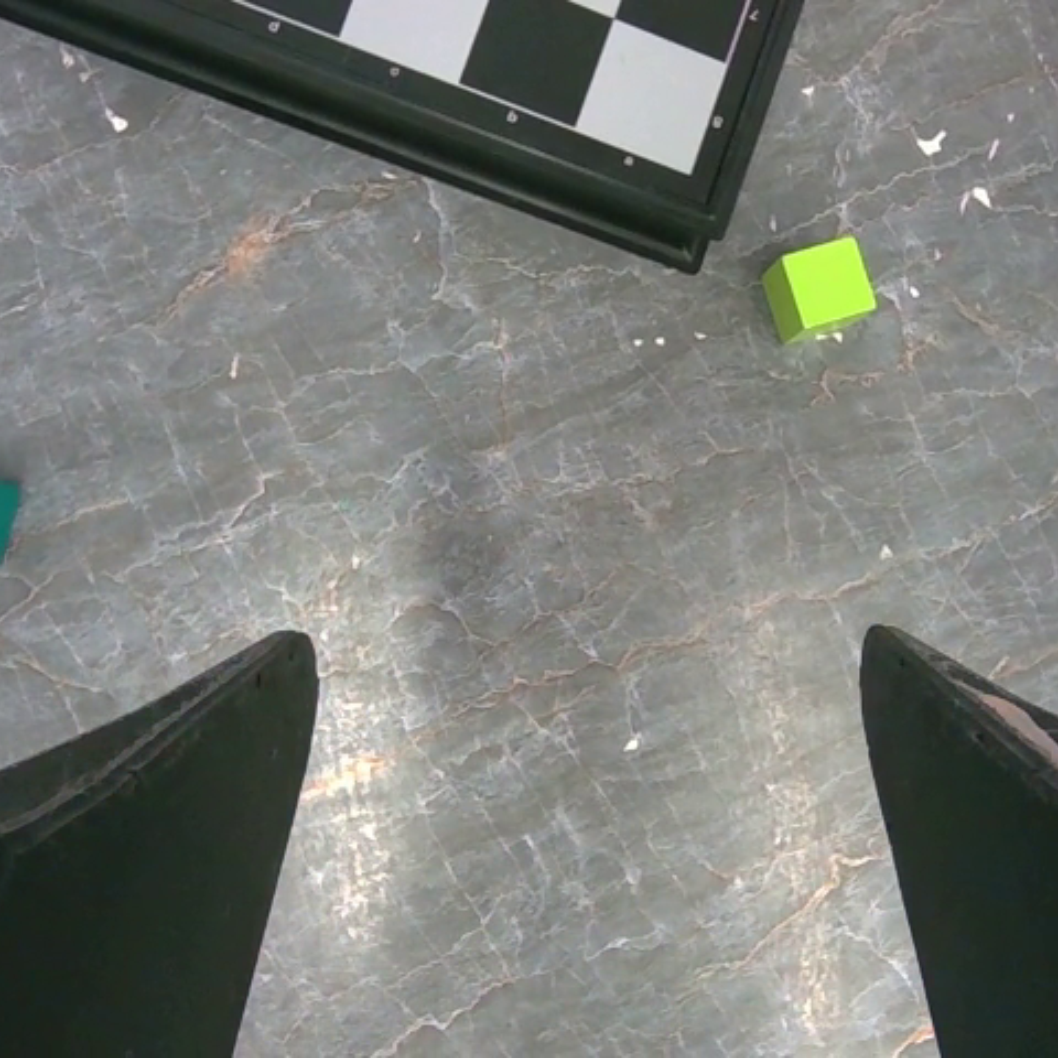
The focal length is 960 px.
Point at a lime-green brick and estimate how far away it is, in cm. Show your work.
Position in the image: (818, 287)
Endpoints: (770, 303), (868, 275)
Span in pixels = √((868 - 770)² + (303 - 275)²) = 102 px
Real span ≈ 3.1 cm
Distance = focal length × real span / span in pixels = 960 × 3.1 / 102 = 29.2 cm
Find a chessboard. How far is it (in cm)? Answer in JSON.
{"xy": [578, 109], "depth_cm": 27.5}
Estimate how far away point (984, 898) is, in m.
0.10
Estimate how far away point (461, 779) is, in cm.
30.6
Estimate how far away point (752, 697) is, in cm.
31.6
